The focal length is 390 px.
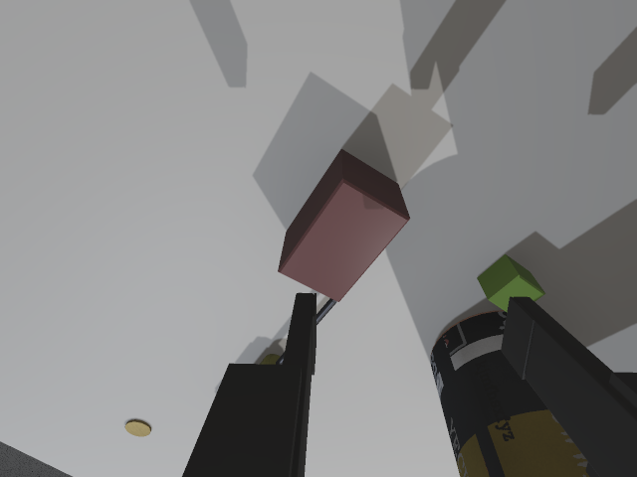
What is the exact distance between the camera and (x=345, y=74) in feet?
0.534

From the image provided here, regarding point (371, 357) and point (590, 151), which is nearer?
point (590, 151)

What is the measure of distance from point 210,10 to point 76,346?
224mm

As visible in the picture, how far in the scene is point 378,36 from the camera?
0.155 metres

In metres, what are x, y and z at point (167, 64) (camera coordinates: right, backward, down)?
(-0.063, -0.163, -0.073)

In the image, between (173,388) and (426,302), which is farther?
(173,388)

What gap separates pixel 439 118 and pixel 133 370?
0.248 meters

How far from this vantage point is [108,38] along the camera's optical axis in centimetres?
15.9

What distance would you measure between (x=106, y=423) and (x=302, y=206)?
0.246 m

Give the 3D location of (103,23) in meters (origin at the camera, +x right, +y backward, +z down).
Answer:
(-0.086, -0.156, -0.086)

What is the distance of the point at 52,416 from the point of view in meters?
0.298

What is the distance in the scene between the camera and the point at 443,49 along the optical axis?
15.7 centimetres

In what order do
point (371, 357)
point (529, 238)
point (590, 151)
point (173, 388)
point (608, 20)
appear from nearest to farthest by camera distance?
point (608, 20) → point (590, 151) → point (529, 238) → point (371, 357) → point (173, 388)

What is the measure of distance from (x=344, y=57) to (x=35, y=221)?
180 millimetres

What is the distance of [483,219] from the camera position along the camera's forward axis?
19.6cm

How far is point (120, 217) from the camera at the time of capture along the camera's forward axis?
203 millimetres

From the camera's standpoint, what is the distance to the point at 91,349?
0.257 m

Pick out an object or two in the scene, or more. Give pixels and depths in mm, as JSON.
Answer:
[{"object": "block", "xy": [342, 227], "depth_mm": 159}, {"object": "coin", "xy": [137, 427], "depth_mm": 298}, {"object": "can", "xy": [497, 407], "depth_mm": 178}]
